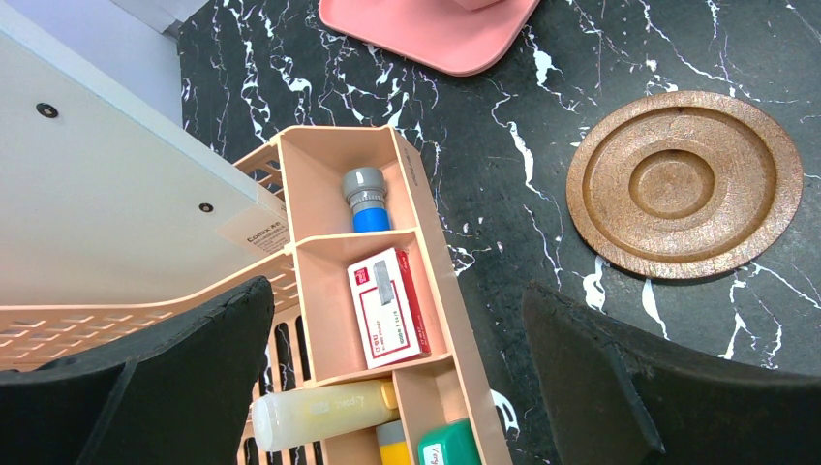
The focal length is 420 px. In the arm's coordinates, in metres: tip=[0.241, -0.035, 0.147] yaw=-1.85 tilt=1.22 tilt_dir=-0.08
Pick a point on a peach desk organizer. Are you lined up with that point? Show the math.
Peach desk organizer: pixel (46, 331)
Going straight down, the gripper lands at: (500, 319)
Error right in the picture ≈ -0.256 m
Error up in the picture ≈ -0.009 m
Picture right, in the arm's axes = (cos(yaw), sin(yaw)) = (cos(-1.85), sin(-1.85)) = (-0.276, -0.961)
Picture up, in the arm's axes = (-sin(yaw), cos(yaw)) = (0.961, -0.276)
Move = error right × picture right + error up × picture up = -0.256 × (-0.276, -0.961) + (-0.009) × (0.961, -0.276) = (0.062, 0.248) m
Goal = tip + move = (0.241, -0.035) + (0.062, 0.248) = (0.303, 0.213) m
Distance to move = √(0.062² + 0.248²) = 0.256 m
Lined up (within 0.02 m)? 0.256 ≥ 0.02, so no
